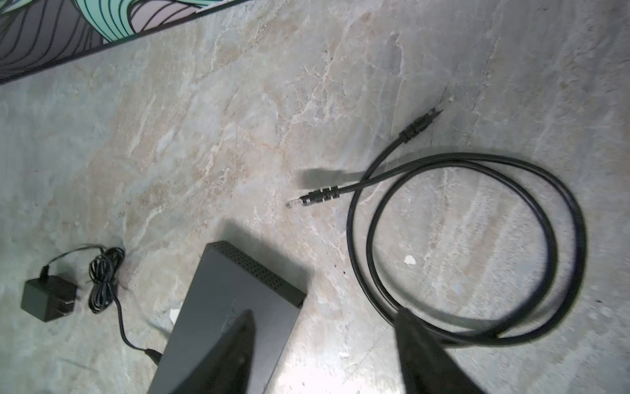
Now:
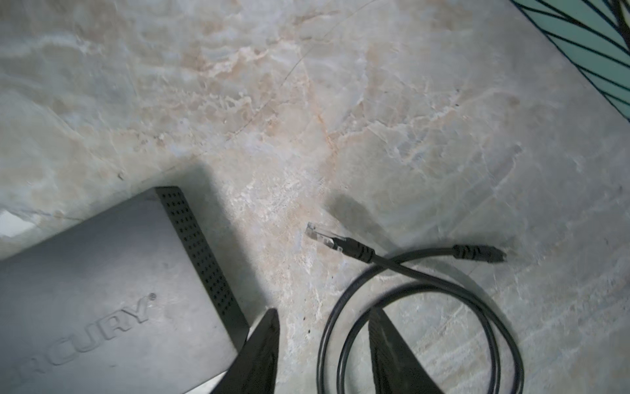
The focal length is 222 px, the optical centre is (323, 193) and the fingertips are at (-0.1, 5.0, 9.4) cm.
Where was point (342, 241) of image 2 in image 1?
[307, 195]
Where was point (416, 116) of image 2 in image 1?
[313, 89]
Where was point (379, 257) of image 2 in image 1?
[347, 187]
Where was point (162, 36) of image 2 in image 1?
[181, 177]
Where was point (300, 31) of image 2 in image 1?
[228, 114]
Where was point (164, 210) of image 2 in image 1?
[217, 252]
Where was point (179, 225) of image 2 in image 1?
[229, 255]
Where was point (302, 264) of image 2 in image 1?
[310, 232]
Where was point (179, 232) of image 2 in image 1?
[230, 258]
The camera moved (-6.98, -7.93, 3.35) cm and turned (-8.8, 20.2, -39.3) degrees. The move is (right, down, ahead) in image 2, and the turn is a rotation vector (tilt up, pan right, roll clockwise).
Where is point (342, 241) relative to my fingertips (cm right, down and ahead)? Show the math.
In image 1: (307, 195)
Lens distortion: small
Without the rotation = (307, 195) rotated by (8.8, -20.2, 39.3) degrees = (243, 122)
Shift in y = 122 − 241 = -119 px
Pixels from centre = 122 − 193 = -71 px
Depth = (focal length × move down − pixels from centre × move ahead) ÷ shift = (222 × (-7.93) − (-71) × 3.35) ÷ (-119) = (-1760.46 − (-237.85)) ÷ (-119) = -1522.61 ÷ (-119) = 12.8 cm
Right of the camera ≈ 1.1 cm
Down from the camera ≈ 2.6 cm
Offset = (right, down, depth) − fingertips = (1.1, 2.6, 12.8) − (-0.1, 5.0, 9.4) = (1.2, -2.4, 3.4) cm
If I closed now, would that point be between the fingertips? no
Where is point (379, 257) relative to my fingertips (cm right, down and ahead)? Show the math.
In image 1: (347, 187)
Lens distortion: small
Without the rotation = (347, 187) rotated by (8.8, -20.2, 39.3) degrees = (284, 145)
Shift in y = 145 − 257 = -112 px
Pixels from centre = 145 − 193 = -48 px
Depth = (focal length × move down − pixels from centre × move ahead) ÷ shift = (222 × (-7.93) − (-48) × 3.35) ÷ (-112) = (-1760.46 − (-160.8)) ÷ (-112) = -1599.66 ÷ (-112) = 14.3 cm
Right of the camera ≈ 3.6 cm
Down from the camera ≈ 3.9 cm
Offset = (right, down, depth) − fingertips = (3.6, 3.9, 14.3) − (-0.1, 5.0, 9.4) = (3.7, -1.1, 4.9) cm
If I closed now, would that point be between the fingertips? no
